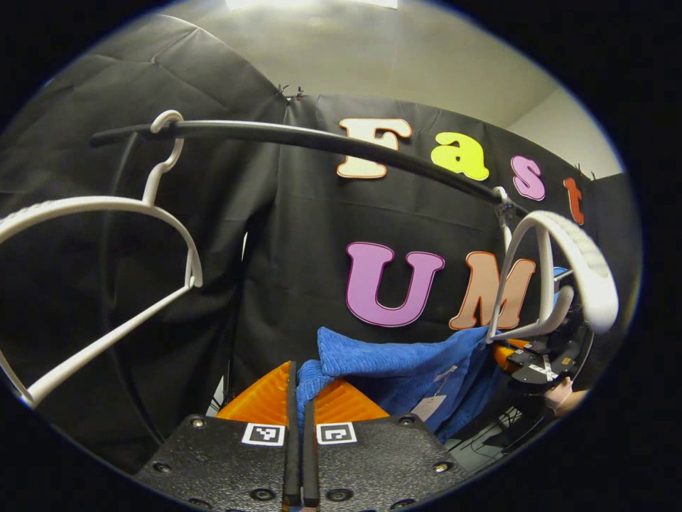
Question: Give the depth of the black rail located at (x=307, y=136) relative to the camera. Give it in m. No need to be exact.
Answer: 0.14 m

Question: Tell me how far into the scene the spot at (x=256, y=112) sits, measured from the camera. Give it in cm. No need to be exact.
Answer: 60 cm

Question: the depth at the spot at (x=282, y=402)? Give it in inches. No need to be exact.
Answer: 3 in

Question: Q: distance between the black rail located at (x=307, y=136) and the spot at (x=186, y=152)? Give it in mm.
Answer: 456 mm

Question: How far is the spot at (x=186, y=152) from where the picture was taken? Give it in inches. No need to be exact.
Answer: 15 in

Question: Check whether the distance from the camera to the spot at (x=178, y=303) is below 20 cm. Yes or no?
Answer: no

